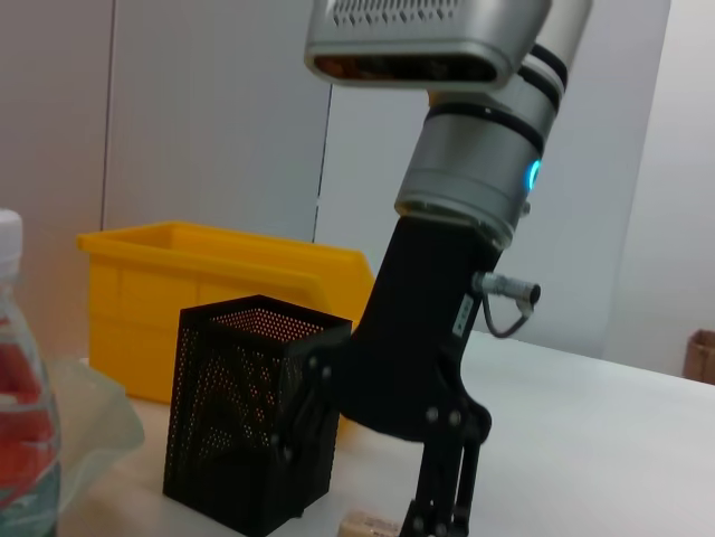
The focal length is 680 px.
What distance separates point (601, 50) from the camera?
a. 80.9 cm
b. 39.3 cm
a. 80.9 cm
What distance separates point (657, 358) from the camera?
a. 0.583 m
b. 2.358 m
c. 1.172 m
b. 2.358 m
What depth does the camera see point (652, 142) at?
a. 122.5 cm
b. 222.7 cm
b. 222.7 cm
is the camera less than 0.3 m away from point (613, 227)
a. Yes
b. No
b. No
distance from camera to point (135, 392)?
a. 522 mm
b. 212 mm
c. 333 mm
a. 522 mm
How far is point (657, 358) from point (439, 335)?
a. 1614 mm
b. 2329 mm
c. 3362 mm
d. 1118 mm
b. 2329 mm
